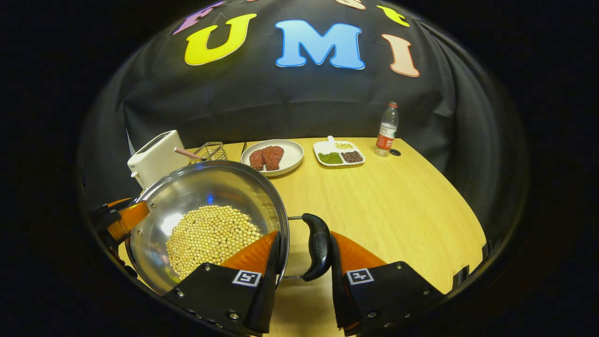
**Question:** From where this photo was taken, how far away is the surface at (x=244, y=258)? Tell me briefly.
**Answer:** The surface at (x=244, y=258) sits about 8.7 cm away.

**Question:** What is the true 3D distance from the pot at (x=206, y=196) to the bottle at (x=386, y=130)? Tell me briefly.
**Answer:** About 55.3 cm, straight-line.

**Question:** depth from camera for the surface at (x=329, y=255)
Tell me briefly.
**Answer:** 10.1 cm, roughly.

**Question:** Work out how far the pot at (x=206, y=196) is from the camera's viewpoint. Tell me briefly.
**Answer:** Approximately 22.6 cm.

